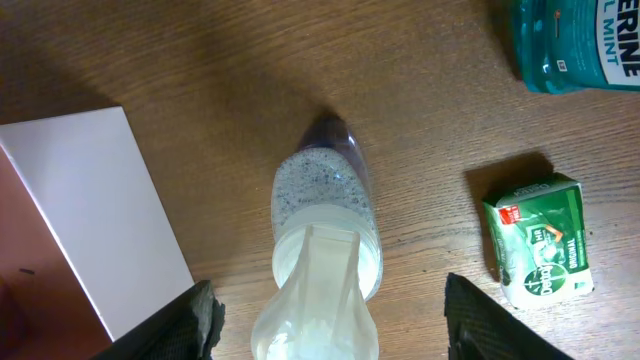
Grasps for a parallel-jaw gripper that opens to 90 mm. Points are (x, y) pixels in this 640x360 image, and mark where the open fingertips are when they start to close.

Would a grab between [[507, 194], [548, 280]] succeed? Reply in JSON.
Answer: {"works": false, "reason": "too_narrow"}

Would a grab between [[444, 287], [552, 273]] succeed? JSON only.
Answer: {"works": false, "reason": "finger_hits_object"}

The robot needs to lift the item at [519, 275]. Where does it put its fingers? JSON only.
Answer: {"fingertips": [[474, 259], [587, 216]]}

